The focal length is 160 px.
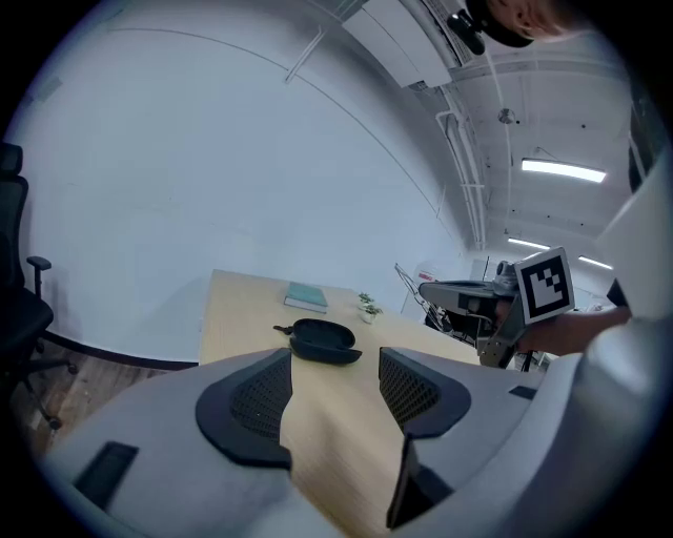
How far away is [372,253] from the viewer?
153.3 centimetres

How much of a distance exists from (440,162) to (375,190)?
1935 mm

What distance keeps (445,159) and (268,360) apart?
3.651m

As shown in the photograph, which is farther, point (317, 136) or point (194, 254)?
point (317, 136)

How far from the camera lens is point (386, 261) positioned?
1702 mm

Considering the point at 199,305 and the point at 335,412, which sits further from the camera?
the point at 199,305

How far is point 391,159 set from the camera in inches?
55.42

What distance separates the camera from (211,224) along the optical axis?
705 mm

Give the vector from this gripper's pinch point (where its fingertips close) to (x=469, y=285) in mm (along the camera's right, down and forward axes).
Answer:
(189, -30, 86)

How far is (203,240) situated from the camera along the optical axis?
0.696 metres

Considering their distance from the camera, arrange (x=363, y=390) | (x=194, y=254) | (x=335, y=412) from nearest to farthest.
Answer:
(x=335, y=412) → (x=363, y=390) → (x=194, y=254)

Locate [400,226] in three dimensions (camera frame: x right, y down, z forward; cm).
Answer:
(72.4, -49.6, 172.2)

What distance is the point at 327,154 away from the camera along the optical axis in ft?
3.289

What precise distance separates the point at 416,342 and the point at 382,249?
116.0cm

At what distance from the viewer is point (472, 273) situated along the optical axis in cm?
435.6

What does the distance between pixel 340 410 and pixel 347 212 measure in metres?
1.235

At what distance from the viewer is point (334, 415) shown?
0.193m

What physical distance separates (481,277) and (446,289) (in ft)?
19.979

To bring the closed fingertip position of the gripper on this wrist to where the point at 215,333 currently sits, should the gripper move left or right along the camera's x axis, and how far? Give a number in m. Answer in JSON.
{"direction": "left", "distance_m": 0.274}

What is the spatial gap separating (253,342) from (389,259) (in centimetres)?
164.9

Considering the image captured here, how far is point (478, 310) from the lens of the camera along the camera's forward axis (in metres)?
0.151

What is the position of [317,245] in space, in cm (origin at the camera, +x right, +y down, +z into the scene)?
(-14.6, -17.5, 113.4)

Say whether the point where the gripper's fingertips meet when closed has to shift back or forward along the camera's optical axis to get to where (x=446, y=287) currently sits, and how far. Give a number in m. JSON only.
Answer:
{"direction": "forward", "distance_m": 0.071}

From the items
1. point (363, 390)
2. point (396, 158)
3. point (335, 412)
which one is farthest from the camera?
point (396, 158)

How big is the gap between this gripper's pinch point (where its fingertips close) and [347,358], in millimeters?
254

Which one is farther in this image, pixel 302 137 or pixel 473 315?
pixel 302 137

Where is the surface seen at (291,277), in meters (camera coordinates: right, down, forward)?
(-0.314, 0.059, 1.073)
